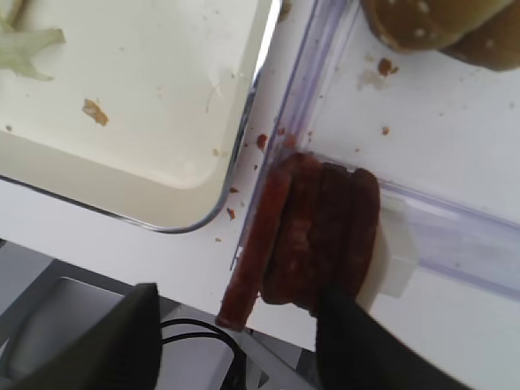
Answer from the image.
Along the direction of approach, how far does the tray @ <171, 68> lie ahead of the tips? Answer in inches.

about 3.7 inches

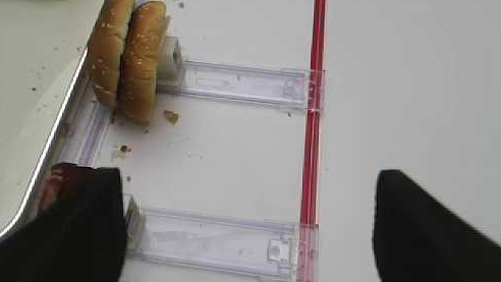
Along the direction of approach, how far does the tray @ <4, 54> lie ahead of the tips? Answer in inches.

about 11.7 inches

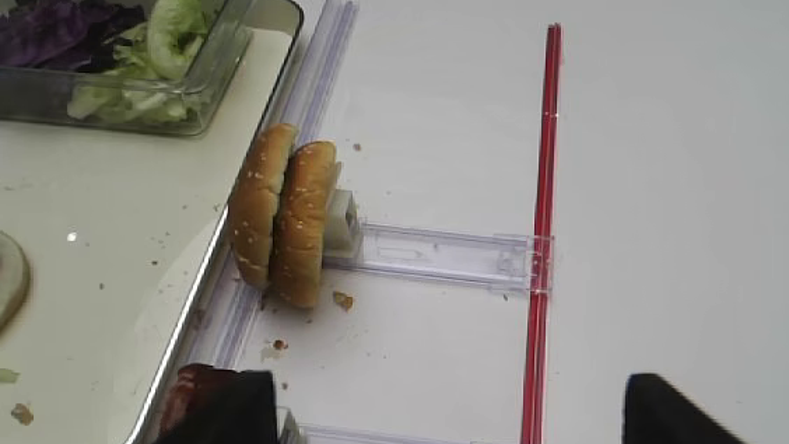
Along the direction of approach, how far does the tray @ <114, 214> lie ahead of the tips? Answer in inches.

about 11.7 inches

